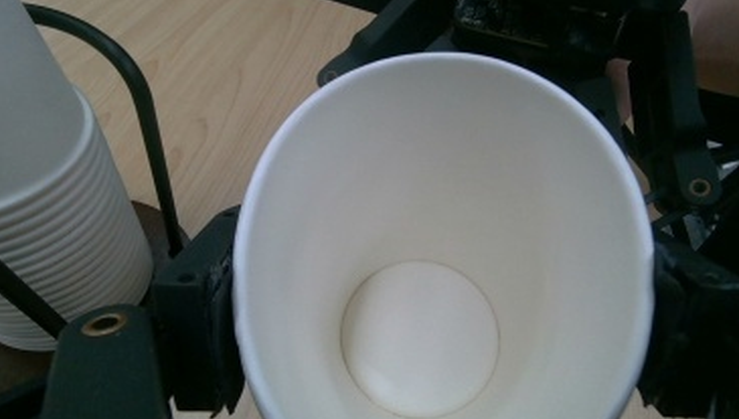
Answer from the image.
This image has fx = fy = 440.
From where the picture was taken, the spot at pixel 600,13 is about 13.4 cm away.
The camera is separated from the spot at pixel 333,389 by 8.7 cm.
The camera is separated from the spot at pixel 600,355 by 7.0 cm.
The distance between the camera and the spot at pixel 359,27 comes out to 43.8 cm.
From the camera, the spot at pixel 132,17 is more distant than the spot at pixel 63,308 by 21.5 cm.
